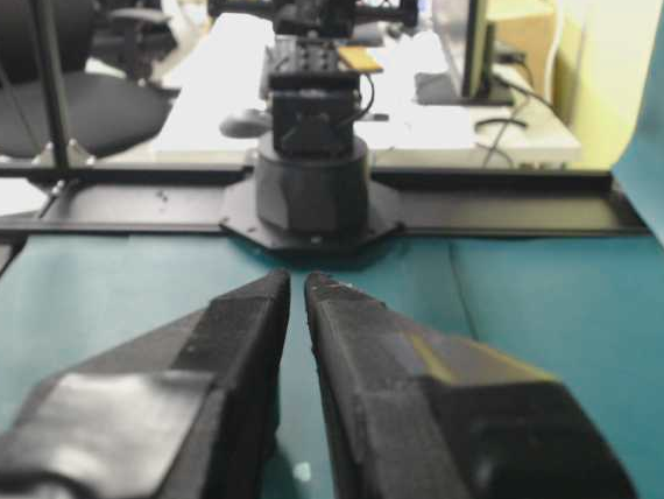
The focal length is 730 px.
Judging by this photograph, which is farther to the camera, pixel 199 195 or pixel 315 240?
pixel 199 195

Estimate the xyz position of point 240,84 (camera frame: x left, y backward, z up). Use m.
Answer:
(0.184, -1.484, 0.331)

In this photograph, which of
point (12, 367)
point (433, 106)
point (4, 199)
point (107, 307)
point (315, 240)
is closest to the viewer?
point (12, 367)

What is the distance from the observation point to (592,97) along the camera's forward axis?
2.028 metres

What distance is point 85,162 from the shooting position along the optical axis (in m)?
1.024

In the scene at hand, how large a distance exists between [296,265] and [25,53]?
1.539 metres

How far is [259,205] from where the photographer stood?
83.2 centimetres

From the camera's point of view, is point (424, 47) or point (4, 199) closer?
point (4, 199)

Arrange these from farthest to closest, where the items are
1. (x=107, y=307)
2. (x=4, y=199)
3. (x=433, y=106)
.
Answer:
(x=433, y=106), (x=4, y=199), (x=107, y=307)

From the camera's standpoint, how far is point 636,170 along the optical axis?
0.920 m

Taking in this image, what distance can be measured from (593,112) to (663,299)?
1411 millimetres

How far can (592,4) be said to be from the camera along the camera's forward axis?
6.611 feet

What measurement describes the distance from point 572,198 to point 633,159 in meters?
0.089

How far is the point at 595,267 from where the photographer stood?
2.608ft

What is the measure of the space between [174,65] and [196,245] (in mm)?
1899

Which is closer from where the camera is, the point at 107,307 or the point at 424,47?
the point at 107,307

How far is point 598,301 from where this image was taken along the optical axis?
72.7cm

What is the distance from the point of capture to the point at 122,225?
0.857 meters

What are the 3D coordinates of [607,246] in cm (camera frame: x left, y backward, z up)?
(-31.9, -84.2, 0.4)

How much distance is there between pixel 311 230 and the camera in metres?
0.800

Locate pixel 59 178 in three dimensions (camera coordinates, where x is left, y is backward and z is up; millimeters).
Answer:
(363, -976, 94)

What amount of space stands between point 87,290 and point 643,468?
52.6cm

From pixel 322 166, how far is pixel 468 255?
195mm
